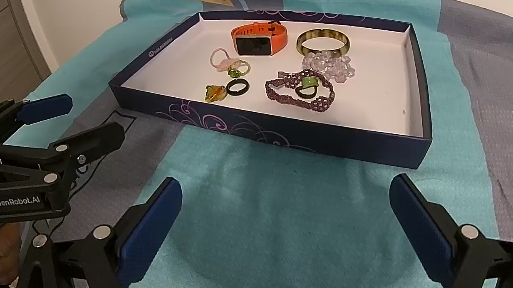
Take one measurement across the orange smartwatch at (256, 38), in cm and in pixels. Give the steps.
True span ≈ 6.3 cm
Edge pixels: (232, 40), (287, 37)
Apparent span = √((287 - 232)² + (40 - 37)²) = 55 px
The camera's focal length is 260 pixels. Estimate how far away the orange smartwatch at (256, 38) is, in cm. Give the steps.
Depth = focal length × true span / apparent span = 260 × 6.3 / 55 = 29.8 cm
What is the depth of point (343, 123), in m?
0.199
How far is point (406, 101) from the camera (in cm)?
21.1
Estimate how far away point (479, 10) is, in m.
0.290
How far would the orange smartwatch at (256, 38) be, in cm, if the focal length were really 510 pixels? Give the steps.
Depth = focal length × true span / apparent span = 510 × 6.3 / 55 = 58.4 cm
